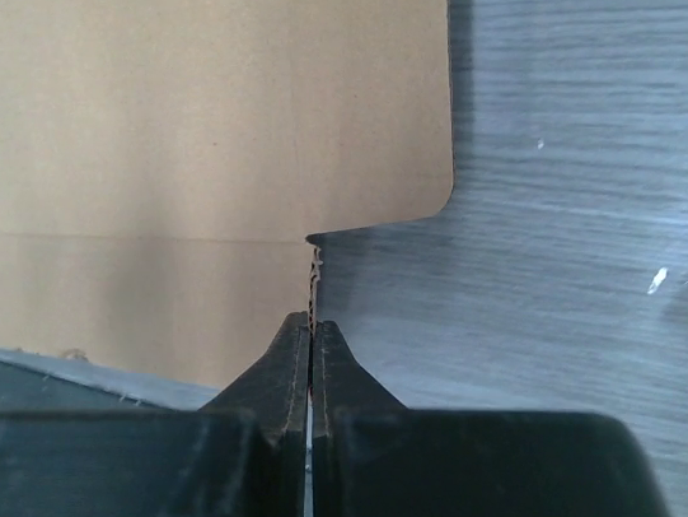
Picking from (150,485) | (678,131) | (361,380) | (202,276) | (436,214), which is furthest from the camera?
(202,276)

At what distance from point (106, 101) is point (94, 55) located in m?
0.017

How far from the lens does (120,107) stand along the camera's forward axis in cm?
19.2

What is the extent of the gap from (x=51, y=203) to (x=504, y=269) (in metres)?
0.195

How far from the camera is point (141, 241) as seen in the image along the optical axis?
20.8cm

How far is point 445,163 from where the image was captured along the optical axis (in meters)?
0.160

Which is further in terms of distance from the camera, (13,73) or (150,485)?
(13,73)

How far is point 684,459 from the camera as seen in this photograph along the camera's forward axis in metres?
0.165

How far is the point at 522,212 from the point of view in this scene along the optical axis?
160 mm

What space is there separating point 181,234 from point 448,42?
0.400 ft

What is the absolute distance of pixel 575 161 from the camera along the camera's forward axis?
0.493 feet

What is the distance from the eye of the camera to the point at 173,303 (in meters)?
0.212

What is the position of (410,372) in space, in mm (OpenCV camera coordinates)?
(25, 43, 189)

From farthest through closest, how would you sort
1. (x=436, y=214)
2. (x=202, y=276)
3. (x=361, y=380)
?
(x=202, y=276)
(x=436, y=214)
(x=361, y=380)

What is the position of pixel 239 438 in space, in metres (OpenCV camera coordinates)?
(-0.008, 0.014, 0.037)

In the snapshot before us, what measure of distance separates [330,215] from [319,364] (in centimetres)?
8.1

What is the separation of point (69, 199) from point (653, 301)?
227 millimetres

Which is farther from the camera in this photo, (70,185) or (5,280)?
(5,280)

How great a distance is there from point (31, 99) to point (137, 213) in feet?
0.222

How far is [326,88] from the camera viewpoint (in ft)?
0.539

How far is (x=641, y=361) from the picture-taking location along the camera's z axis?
0.161 metres

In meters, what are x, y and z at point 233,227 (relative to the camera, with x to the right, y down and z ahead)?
(-0.043, -0.012, 0.191)

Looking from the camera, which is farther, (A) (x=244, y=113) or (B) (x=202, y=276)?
(B) (x=202, y=276)
